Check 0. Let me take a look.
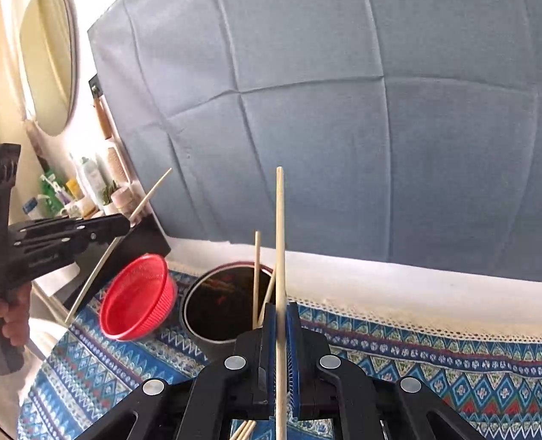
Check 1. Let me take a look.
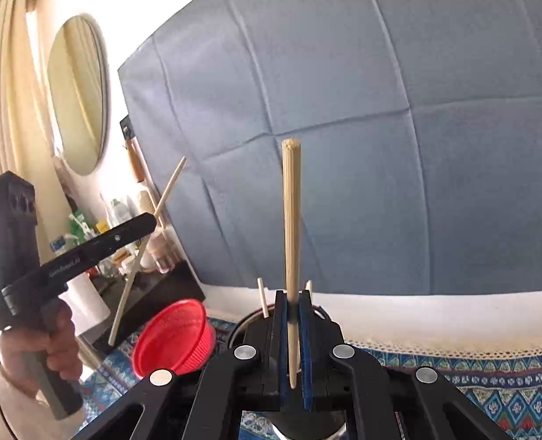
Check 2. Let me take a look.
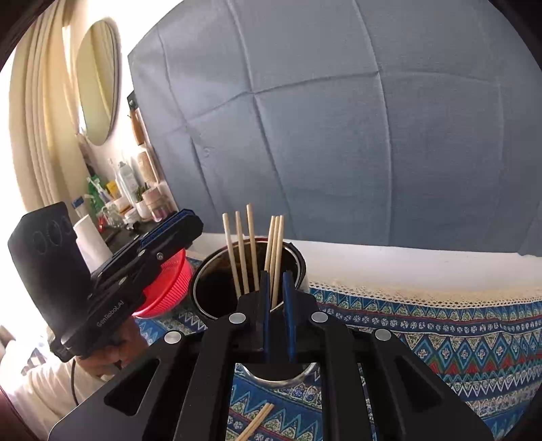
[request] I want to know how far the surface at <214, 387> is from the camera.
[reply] 4.6 cm.
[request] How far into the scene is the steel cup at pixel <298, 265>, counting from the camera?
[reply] 17.7 cm.
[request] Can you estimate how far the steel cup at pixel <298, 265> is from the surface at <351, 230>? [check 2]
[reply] 24.3 cm.
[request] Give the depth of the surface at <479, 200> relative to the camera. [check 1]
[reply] 28.9 cm.
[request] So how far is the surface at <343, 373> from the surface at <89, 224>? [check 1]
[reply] 107.9 cm.
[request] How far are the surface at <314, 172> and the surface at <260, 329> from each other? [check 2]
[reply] 31.3 cm.
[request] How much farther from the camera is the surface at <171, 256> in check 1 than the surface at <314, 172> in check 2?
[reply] 35.5 cm.
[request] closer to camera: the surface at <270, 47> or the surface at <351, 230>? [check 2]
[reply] The surface at <270, 47>.
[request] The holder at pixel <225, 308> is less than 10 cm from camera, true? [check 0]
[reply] No.
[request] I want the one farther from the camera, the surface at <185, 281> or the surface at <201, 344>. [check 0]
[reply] The surface at <185, 281>.
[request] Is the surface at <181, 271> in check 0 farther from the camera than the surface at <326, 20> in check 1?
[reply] Yes.
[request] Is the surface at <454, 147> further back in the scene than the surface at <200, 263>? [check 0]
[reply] No.
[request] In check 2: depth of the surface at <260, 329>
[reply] 7.6 cm.
